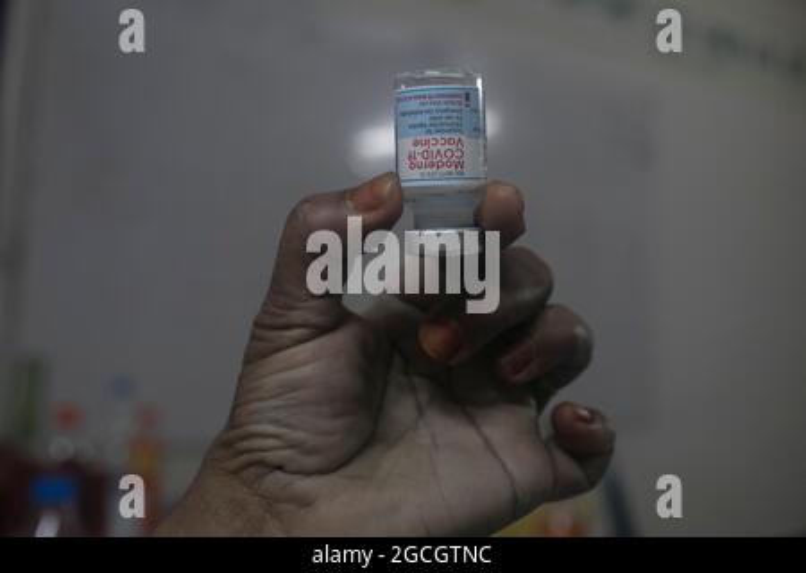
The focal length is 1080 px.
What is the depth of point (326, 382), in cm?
30.8
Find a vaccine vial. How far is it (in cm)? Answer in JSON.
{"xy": [441, 145], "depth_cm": 27.8}
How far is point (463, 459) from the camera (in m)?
0.319
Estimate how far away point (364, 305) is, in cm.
32.7
